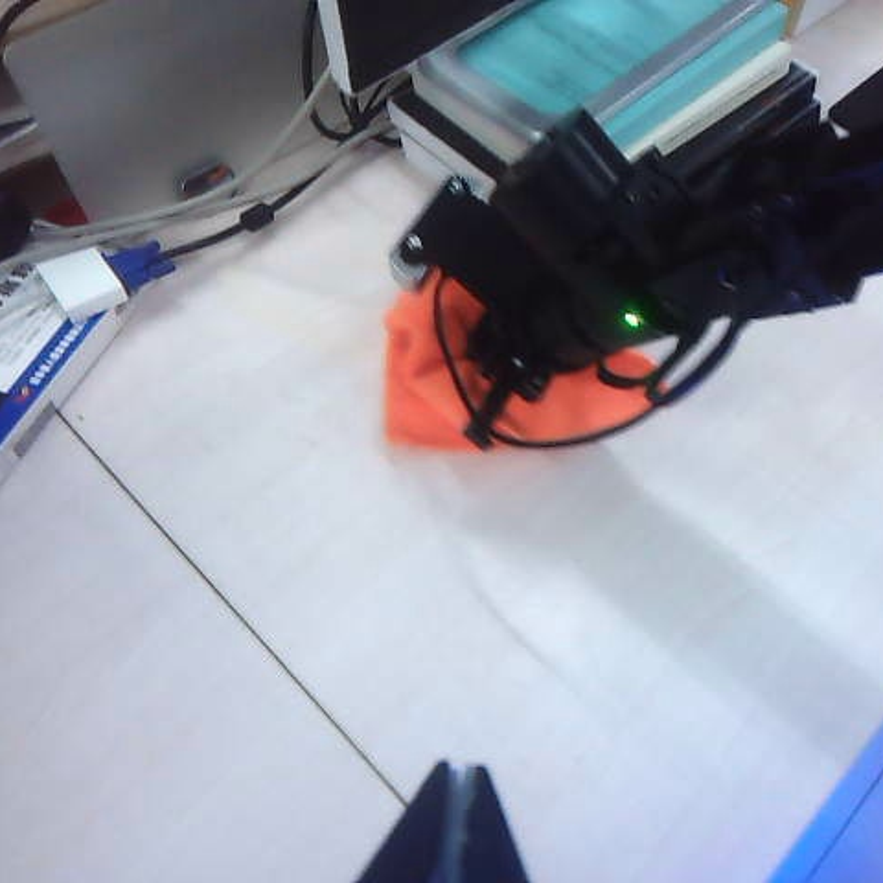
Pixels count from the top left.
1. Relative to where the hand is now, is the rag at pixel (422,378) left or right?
left
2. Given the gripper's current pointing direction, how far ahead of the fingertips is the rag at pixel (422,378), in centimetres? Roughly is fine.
approx. 39 cm
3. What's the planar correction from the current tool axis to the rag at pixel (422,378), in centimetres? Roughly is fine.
7 cm left; 13 cm down
